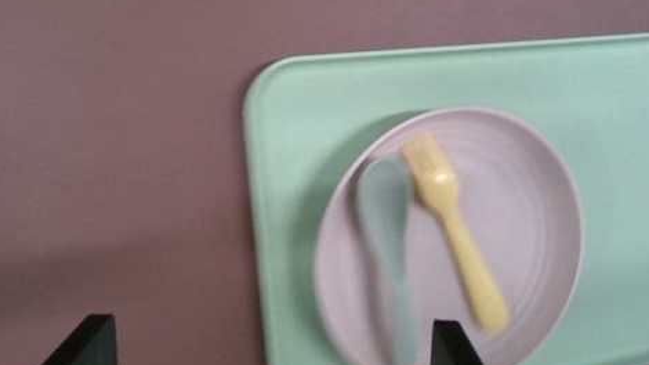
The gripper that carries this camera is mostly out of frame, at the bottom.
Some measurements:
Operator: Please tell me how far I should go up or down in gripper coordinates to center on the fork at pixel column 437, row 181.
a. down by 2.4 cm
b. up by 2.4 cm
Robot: b. up by 2.4 cm
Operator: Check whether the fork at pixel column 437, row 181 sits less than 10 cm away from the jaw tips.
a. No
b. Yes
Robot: a. No
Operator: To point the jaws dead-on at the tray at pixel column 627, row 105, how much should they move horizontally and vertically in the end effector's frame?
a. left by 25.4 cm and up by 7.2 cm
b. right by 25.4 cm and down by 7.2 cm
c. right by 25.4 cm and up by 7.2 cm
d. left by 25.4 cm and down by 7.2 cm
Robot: c. right by 25.4 cm and up by 7.2 cm
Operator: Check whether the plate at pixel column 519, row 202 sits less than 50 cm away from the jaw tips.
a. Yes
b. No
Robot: a. Yes
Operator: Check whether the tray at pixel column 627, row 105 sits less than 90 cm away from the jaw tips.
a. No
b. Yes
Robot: b. Yes
